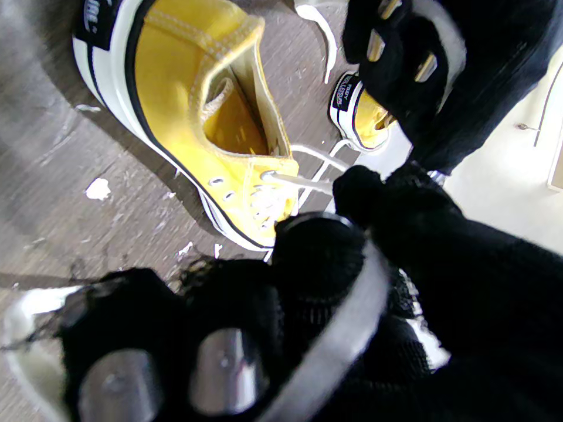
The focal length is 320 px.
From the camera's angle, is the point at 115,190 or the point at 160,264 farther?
the point at 160,264

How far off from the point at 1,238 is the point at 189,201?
111mm

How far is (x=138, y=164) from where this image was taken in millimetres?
167

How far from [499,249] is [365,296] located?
29 millimetres

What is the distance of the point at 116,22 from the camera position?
0.110 m

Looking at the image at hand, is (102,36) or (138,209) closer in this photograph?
(102,36)

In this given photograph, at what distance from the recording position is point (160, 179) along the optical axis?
0.187m

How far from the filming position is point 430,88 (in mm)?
157

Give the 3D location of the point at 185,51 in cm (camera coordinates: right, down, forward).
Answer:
(-3.4, -5.6, 11.4)

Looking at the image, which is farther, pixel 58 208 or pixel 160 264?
pixel 160 264

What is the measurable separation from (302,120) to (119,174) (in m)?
0.226

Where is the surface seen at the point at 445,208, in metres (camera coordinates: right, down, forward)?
(0.041, 0.000, 0.080)

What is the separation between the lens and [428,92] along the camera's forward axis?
158mm

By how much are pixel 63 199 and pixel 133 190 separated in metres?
0.037

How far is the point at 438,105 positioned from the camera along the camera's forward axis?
15.3 cm

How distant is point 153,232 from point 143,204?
0.026 meters

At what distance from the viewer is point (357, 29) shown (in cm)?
16.5

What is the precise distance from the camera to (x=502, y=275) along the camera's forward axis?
0.061 metres

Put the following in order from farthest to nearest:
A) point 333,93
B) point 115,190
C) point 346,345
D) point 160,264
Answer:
point 333,93
point 160,264
point 115,190
point 346,345

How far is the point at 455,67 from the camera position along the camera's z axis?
0.473 feet

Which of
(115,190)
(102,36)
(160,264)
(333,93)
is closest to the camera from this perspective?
(102,36)

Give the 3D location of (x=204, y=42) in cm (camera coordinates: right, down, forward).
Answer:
(-2.7, -6.0, 11.4)

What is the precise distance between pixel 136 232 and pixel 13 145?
8.6cm
